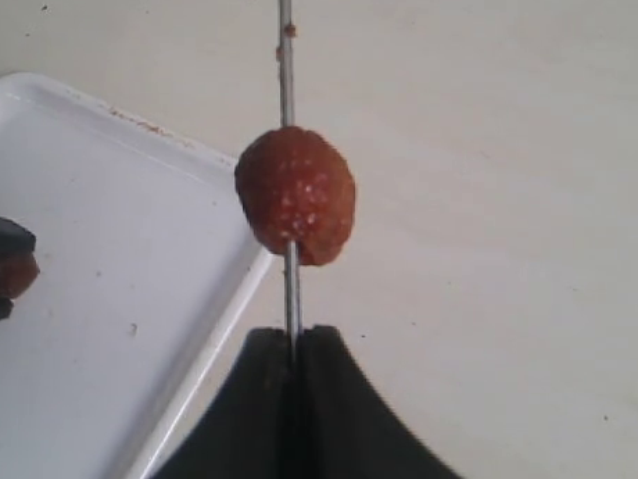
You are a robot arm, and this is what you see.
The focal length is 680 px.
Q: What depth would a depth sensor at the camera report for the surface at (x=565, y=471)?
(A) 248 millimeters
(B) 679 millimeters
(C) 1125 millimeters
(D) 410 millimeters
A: (A)
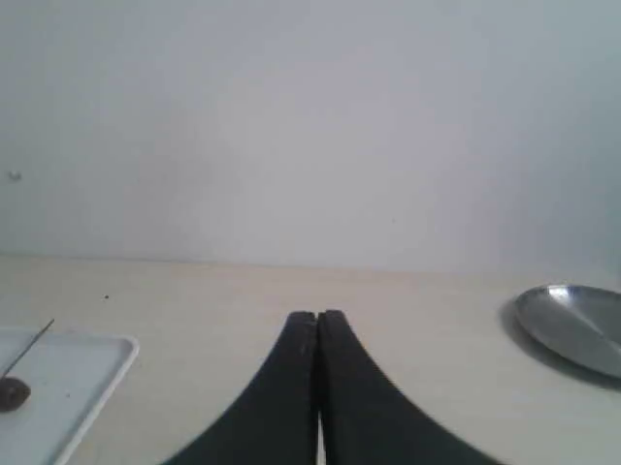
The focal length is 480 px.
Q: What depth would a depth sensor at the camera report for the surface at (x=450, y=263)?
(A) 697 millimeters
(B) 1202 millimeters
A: (A)
